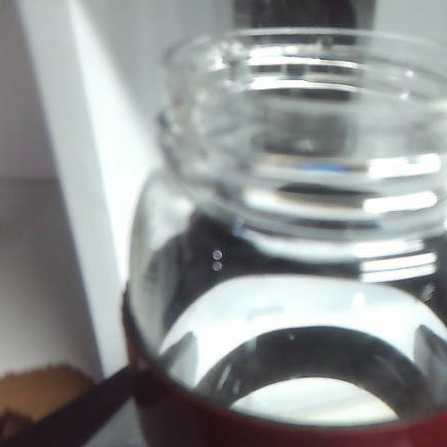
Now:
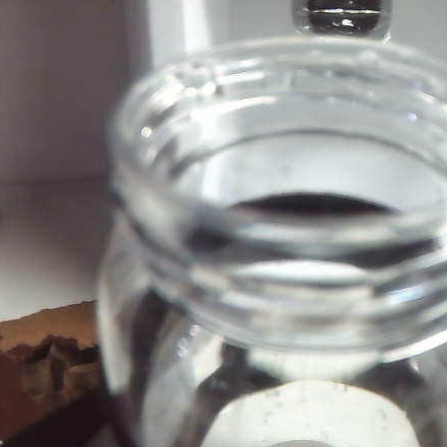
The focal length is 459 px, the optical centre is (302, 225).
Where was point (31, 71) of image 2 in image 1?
hidden
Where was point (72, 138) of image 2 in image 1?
hidden
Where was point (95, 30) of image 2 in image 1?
hidden
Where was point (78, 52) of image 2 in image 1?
hidden
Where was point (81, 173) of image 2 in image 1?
hidden
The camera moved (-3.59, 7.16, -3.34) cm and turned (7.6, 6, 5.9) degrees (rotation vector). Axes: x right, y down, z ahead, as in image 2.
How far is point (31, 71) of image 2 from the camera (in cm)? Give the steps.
Same point in image 1: hidden, so can't triangulate
Depth by eye: about 38.3 cm
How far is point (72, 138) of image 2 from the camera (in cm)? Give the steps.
Same point in image 1: hidden, so can't triangulate
Depth by eye: about 41.6 cm
